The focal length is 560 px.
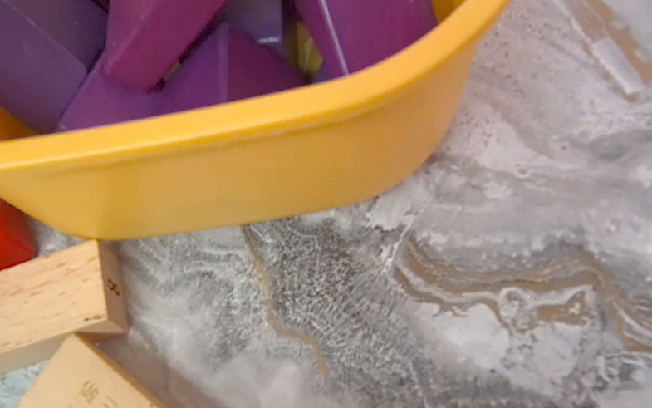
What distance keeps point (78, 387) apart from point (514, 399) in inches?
4.50

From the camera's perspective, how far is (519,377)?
14.5 centimetres

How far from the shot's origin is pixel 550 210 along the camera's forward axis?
0.539 feet

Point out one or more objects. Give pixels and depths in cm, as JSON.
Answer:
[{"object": "yellow-orange storage bin", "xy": [205, 180], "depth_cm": 13.1}]

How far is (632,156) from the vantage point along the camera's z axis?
6.67 inches

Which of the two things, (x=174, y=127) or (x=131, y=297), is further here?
(x=131, y=297)

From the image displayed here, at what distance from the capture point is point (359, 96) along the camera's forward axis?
107 millimetres

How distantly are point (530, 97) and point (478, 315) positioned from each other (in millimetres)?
65

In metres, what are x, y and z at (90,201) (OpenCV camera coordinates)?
(-0.058, 0.000, 0.135)

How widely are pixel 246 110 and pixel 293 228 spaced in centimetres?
6.7

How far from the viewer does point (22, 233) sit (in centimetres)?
17.1

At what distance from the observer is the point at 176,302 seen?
163 mm

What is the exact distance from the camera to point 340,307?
158 millimetres

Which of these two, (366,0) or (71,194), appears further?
(366,0)

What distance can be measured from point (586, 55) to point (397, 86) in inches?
4.05

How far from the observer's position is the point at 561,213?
6.44 inches

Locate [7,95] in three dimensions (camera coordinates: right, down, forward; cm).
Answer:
(-9.5, -2.9, 16.5)

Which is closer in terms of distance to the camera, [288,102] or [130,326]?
[288,102]
